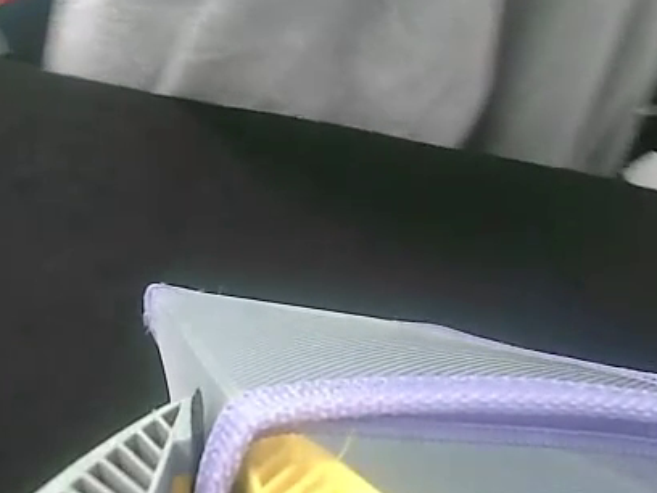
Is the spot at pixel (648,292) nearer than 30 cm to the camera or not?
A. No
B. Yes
A.
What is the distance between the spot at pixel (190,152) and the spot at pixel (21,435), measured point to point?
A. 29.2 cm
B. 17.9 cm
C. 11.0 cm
B.
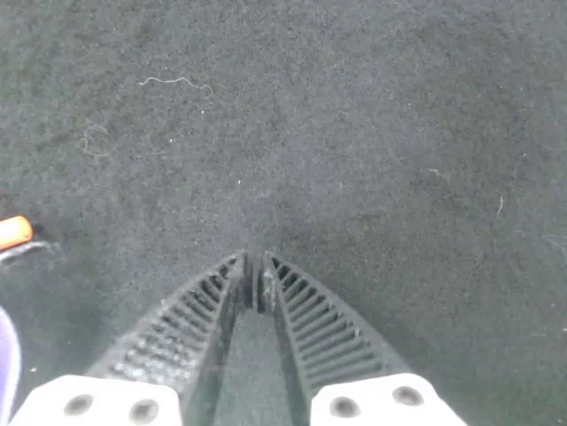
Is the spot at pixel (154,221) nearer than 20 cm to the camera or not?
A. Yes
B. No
A.
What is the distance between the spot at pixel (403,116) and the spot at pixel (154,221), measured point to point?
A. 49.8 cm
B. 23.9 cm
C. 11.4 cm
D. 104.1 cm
C.
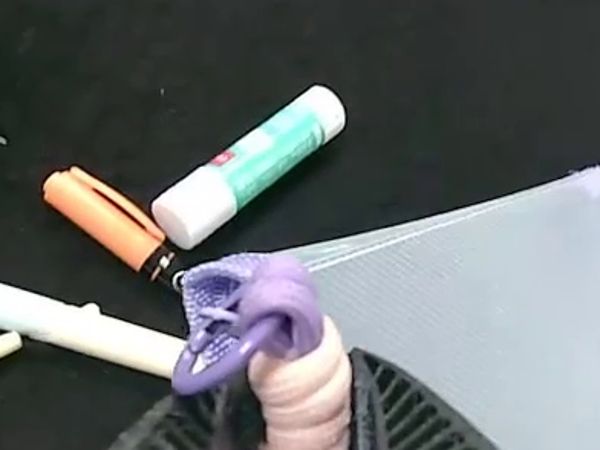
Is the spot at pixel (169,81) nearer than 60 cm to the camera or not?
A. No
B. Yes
B.
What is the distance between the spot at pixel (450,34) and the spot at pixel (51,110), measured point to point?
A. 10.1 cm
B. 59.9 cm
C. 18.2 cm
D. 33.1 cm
C.
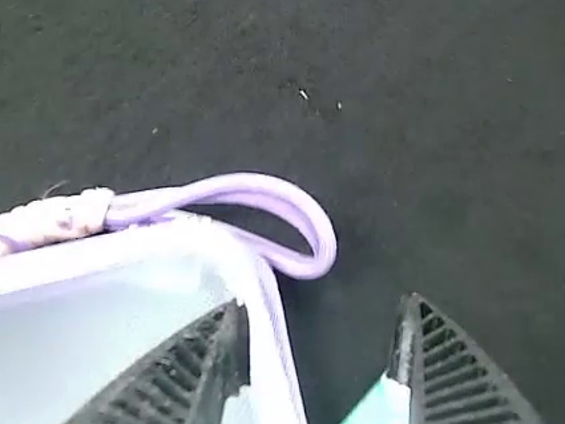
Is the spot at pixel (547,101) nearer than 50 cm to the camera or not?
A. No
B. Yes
B.
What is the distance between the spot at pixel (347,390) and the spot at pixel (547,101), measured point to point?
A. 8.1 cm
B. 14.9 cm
B.
